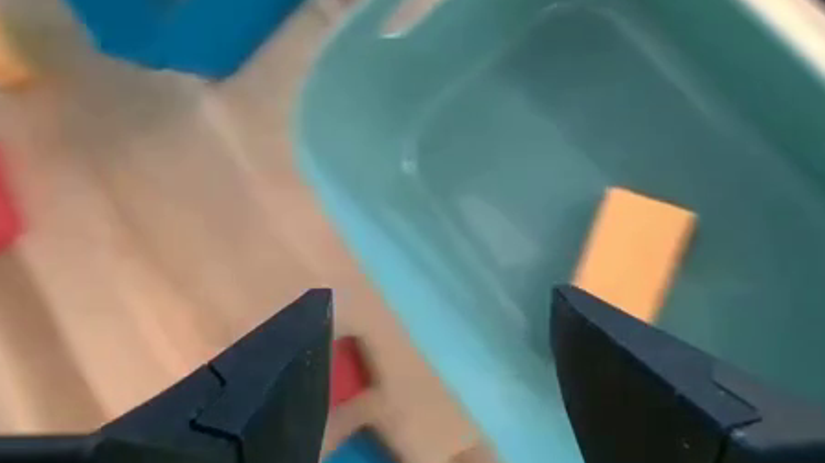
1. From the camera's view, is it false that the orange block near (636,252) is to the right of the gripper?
no
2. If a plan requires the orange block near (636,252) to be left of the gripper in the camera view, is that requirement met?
no
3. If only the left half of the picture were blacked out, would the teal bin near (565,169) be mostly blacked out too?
no
